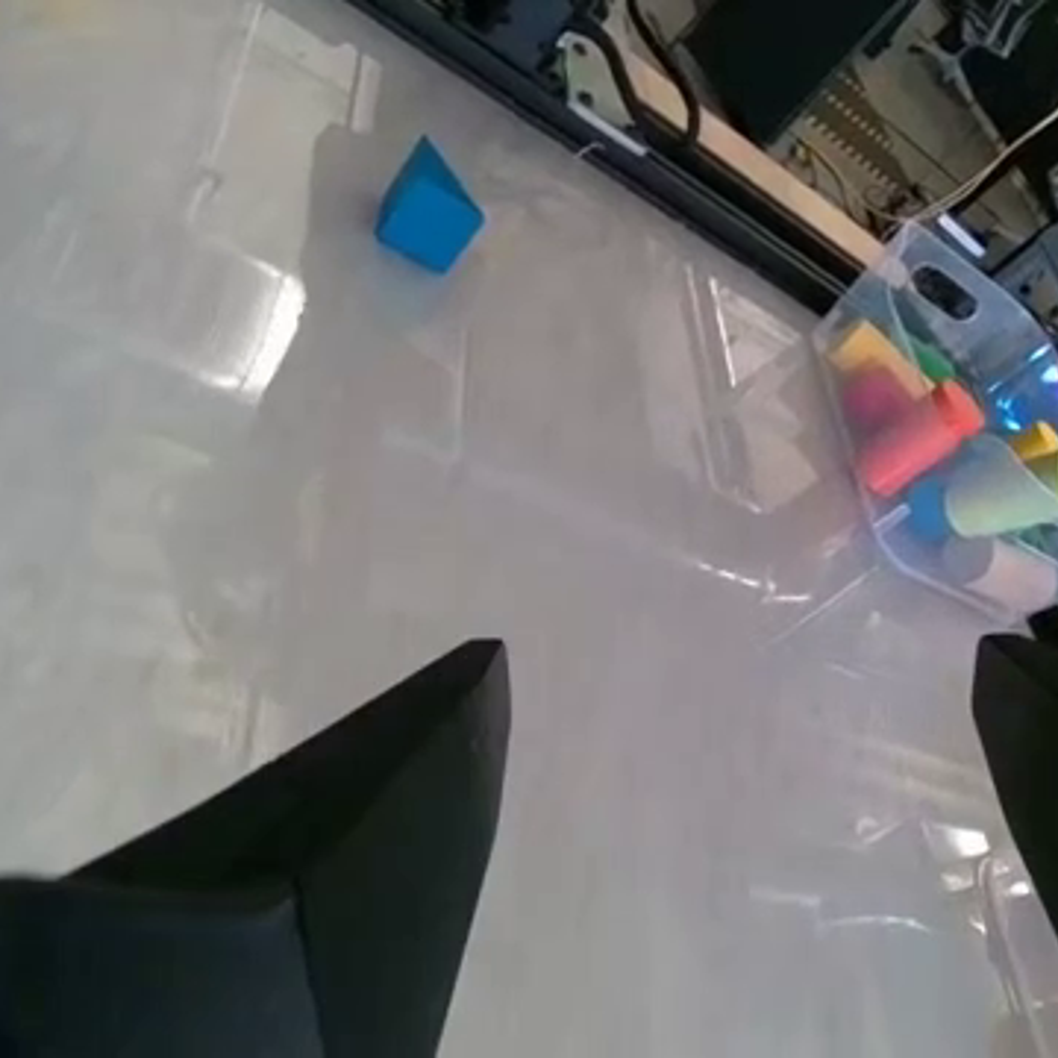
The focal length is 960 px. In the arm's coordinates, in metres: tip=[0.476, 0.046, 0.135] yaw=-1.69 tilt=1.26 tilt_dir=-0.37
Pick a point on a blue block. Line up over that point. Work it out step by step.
Blue block: pixel (427, 216)
Where the gripper would land: (275, 1033)
Offset right in the picture ≈ -0.034 m, ignoring height (the point only appears right of the landing spot because of the viewpoint)
Offset up in the picture ≈ 0.254 m
Picture right, in the arm's axes = (cos(yaw), sin(yaw)) = (cos(-1.69), sin(-1.69)) = (-0.119, -0.993)
Picture up, in the arm's axes = (-sin(yaw), cos(yaw)) = (0.993, -0.119)
Move = offset right * picture right + offset up * picture up = -0.034 * (-0.119, -0.993) + 0.254 * (0.993, -0.119) = (0.256, 0.004) m
New position = tip + move = (0.476, 0.046) + (0.256, 0.004) = (0.732, 0.050) m
Length of the move = sqrt(0.256^2 + 0.004^2) = 0.256 m
Lined up before the move (within 0.02 m)? 0.256 >= 0.02, so no
